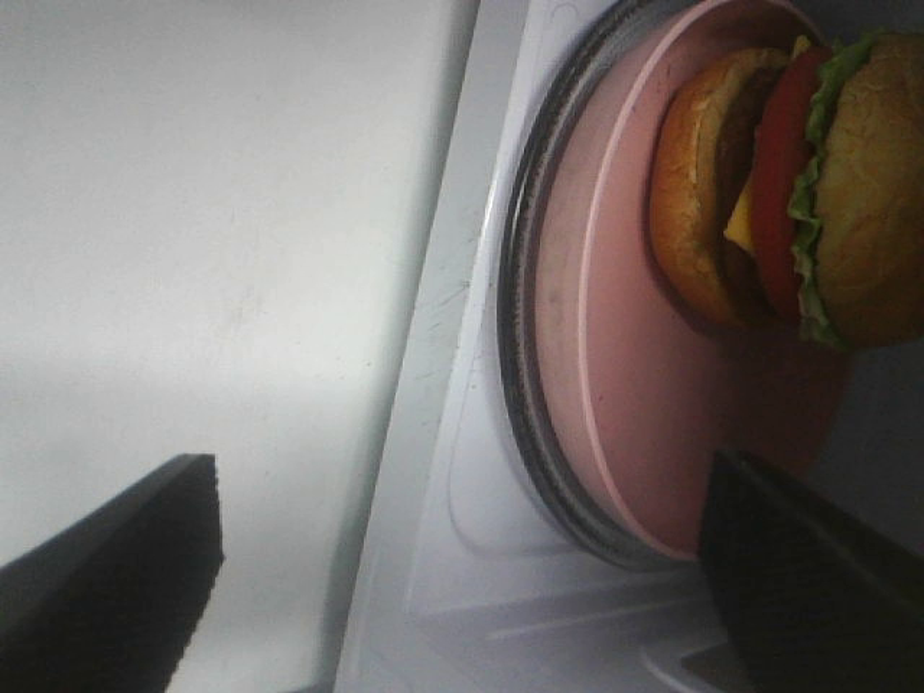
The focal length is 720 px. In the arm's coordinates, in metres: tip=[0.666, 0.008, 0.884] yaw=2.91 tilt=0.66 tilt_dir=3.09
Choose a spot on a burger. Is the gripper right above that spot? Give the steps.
Burger: pixel (787, 198)
Going straight down, the gripper lands at: (185, 329)
Error right in the image: about 0.146 m
Error up in the image: about 0.043 m
Image right, in the arm's axes = (cos(yaw), sin(yaw)) = (cos(2.91), sin(2.91)) = (-0.973, 0.230)
Image up, in the arm's axes = (-sin(yaw), cos(yaw)) = (-0.230, -0.973)
Move = error right * image right + error up * image up = 0.146 * (-0.973, 0.230) + 0.043 * (-0.230, -0.973) = (-0.152, -0.008) m
Target = tip + move = (0.666, 0.008) + (-0.152, -0.008) = (0.514, 0.000) m
Distance to move = sqrt((-0.152)^2 + (-0.008)^2) = 0.152 m
Lined up (within 0.02 m)? 0.152 >= 0.02, so no
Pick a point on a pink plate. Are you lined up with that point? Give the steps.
Pink plate: pixel (650, 389)
Going straight down, the gripper lands at: (185, 329)
Error right in the image: about 0.155 m
Error up in the image: about -0.034 m
Image right, in the arm's axes = (cos(yaw), sin(yaw)) = (cos(2.91), sin(2.91)) = (-0.973, 0.230)
Image up, in the arm's axes = (-sin(yaw), cos(yaw)) = (-0.230, -0.973)
Move = error right * image right + error up * image up = 0.155 * (-0.973, 0.230) + (-0.034) * (-0.230, -0.973) = (-0.143, 0.069) m
Target = tip + move = (0.666, 0.008) + (-0.143, 0.069) = (0.523, 0.077) m
Distance to move = sqrt((-0.143)^2 + 0.069^2) = 0.159 m
Lined up (within 0.02 m)? 0.159 >= 0.02, so no
